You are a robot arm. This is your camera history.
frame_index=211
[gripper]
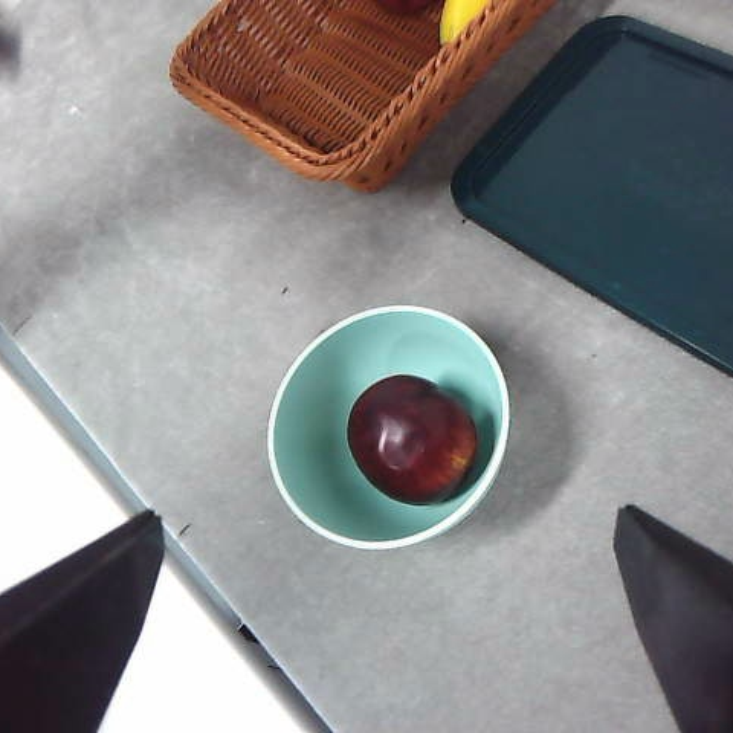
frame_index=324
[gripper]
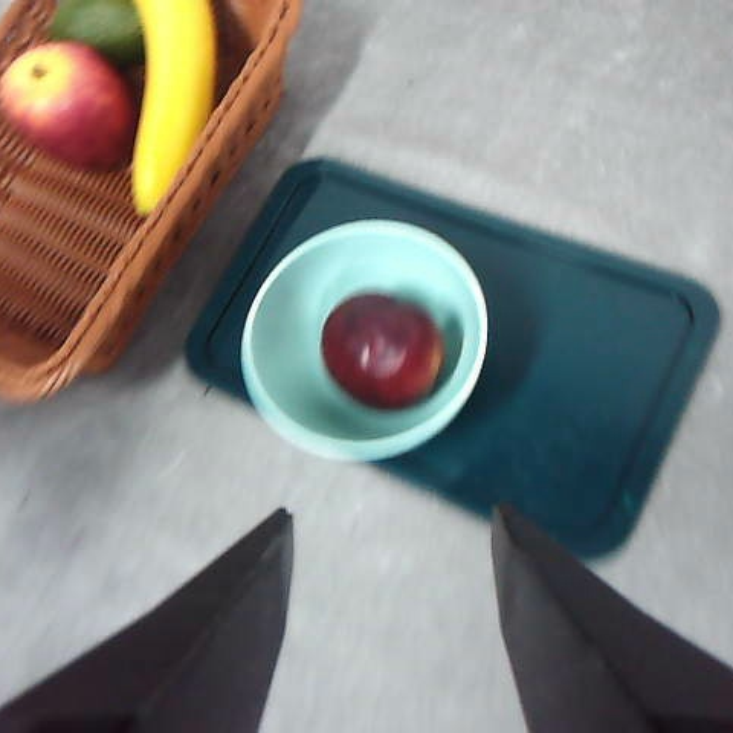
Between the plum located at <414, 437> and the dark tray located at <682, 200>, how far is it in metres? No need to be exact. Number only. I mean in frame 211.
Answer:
0.20
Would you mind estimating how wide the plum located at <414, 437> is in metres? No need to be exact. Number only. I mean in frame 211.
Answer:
0.06
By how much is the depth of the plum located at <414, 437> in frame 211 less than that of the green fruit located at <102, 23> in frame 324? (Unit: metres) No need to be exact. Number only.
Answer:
0.10
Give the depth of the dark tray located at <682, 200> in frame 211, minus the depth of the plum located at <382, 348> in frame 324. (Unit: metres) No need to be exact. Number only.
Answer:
0.05
